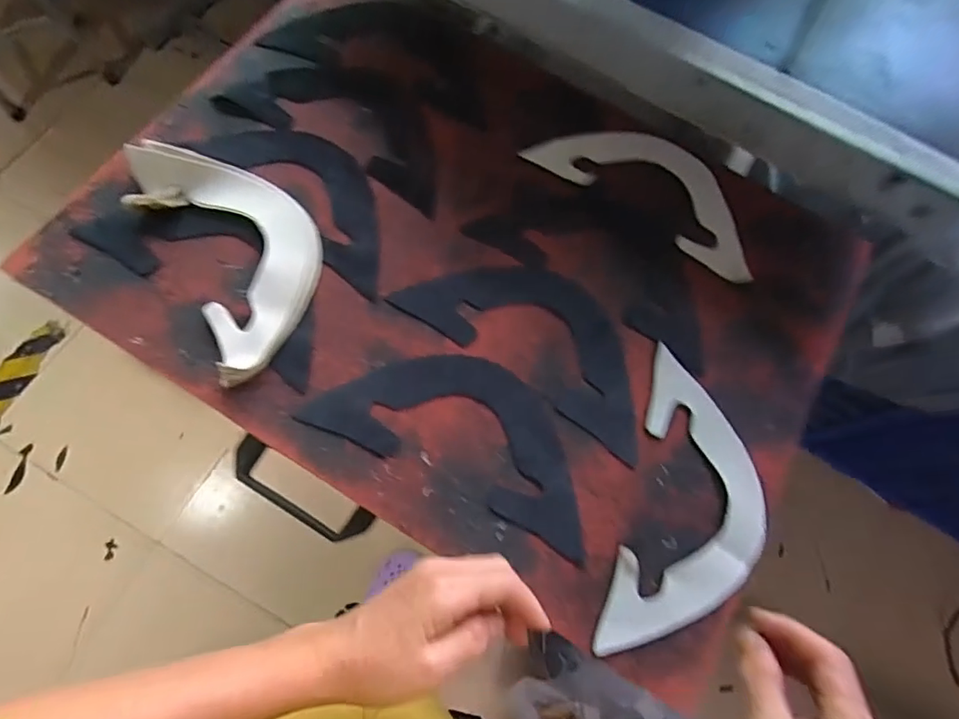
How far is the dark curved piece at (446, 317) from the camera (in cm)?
48.7
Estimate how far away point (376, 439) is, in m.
0.447
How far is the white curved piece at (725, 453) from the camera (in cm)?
44.3
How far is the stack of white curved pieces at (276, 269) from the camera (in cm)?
48.2
